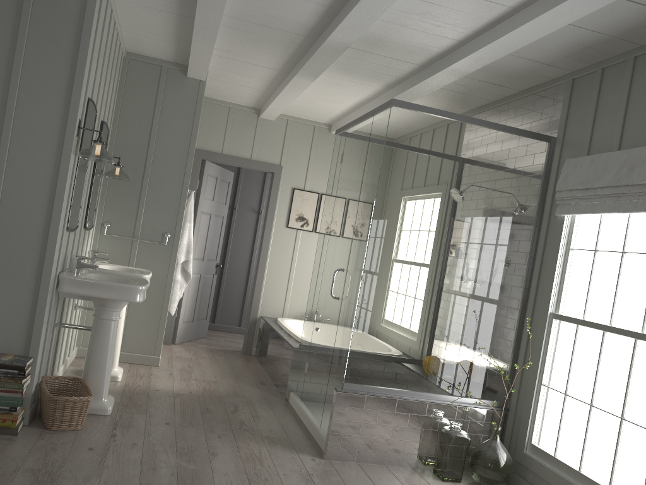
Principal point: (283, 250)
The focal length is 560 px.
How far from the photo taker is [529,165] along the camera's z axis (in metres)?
3.82

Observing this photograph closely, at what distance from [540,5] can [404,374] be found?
7.53 feet

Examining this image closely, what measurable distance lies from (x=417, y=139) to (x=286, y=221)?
9.64 feet

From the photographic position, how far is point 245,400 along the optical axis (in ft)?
15.0

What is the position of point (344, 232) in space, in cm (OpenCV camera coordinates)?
(45, -14, 411)

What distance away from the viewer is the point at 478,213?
3761 mm

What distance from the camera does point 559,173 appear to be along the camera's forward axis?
3.73 m

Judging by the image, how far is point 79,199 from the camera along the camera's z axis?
381cm

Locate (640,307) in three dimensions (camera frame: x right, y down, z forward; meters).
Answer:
(1.91, 0.30, 2.99)

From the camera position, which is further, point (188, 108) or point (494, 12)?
point (188, 108)

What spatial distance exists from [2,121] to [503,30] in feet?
9.55

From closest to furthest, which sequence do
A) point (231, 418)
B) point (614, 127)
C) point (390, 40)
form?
point (614, 127)
point (390, 40)
point (231, 418)

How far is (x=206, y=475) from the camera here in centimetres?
305

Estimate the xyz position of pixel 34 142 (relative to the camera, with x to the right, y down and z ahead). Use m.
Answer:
(-1.46, -0.63, 3.25)

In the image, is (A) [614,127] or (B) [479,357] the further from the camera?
(B) [479,357]

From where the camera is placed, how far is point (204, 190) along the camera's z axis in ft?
20.7

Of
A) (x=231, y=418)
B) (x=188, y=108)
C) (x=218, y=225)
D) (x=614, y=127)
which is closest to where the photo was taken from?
(x=614, y=127)

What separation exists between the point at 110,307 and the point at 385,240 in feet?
6.14

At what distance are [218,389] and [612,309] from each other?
302cm

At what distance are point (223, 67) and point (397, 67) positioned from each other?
5.30ft

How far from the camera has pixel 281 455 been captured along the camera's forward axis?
11.6ft

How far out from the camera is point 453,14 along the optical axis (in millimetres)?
3205

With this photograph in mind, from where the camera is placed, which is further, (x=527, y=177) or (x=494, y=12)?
(x=527, y=177)
